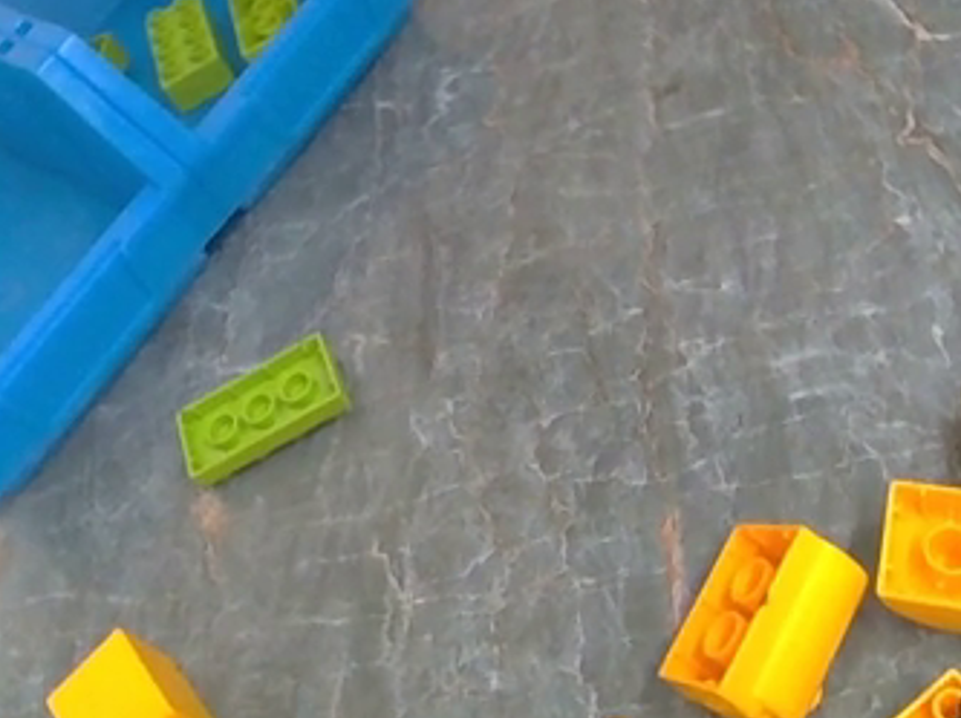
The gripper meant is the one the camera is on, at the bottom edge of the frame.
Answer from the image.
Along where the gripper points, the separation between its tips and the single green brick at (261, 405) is 28.6 cm.
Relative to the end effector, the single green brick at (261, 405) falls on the left.
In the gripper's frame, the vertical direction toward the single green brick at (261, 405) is down.
